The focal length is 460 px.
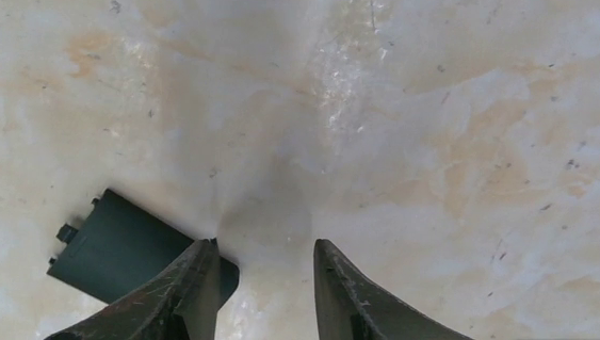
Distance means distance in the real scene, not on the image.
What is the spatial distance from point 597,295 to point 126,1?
8.16 inches

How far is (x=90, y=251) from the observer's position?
145 millimetres

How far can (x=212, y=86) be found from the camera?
0.134 metres

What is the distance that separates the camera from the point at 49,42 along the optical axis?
12.2 centimetres

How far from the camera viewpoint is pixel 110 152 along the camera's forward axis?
0.138 m

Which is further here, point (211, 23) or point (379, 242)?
point (379, 242)

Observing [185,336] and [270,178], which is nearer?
[185,336]

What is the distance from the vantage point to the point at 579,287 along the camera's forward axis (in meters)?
0.190

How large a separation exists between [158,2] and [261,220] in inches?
2.94

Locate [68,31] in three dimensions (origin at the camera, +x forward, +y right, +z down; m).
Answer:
(0.121, -0.063, -0.037)

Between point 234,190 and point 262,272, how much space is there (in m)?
0.036

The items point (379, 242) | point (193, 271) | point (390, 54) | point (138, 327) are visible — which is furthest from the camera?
point (379, 242)

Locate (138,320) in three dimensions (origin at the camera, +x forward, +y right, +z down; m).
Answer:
(0.079, -0.029, 0.027)

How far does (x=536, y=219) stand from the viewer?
0.171m

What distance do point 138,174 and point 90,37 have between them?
0.140ft

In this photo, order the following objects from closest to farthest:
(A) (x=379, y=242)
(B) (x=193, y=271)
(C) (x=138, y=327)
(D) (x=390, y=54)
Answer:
(C) (x=138, y=327)
(B) (x=193, y=271)
(D) (x=390, y=54)
(A) (x=379, y=242)

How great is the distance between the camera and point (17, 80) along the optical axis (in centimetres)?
12.5

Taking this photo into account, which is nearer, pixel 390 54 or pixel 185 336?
pixel 185 336

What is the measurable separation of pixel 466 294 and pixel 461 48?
0.321 feet

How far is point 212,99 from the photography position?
13.5 cm

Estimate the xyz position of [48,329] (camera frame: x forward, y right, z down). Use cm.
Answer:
(16.6, -9.5, 6.0)

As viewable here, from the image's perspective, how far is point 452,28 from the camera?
5.33 inches

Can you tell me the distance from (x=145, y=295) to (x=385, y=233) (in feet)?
0.314
